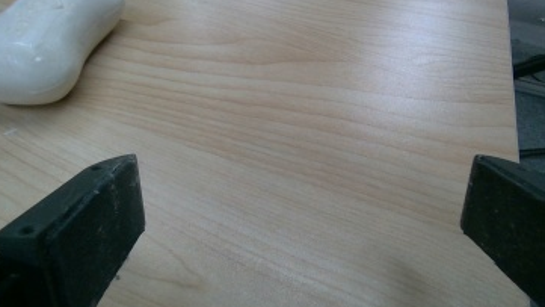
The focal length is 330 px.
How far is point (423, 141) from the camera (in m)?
0.145
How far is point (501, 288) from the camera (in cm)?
10.6
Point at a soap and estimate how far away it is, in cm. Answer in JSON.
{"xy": [36, 37], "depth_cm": 14.3}
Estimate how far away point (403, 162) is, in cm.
13.8
